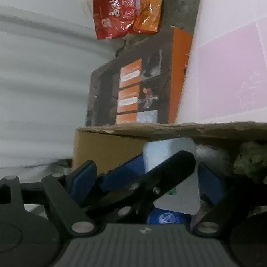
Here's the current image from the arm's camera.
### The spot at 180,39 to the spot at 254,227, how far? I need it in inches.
approx. 17.0in

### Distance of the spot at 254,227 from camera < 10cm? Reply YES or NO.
YES

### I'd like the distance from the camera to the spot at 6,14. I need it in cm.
approx. 115.0cm

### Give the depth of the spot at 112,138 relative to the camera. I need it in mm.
approx. 312mm

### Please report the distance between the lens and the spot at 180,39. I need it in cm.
approx. 41.6cm

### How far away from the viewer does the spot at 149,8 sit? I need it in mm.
approx. 1127mm

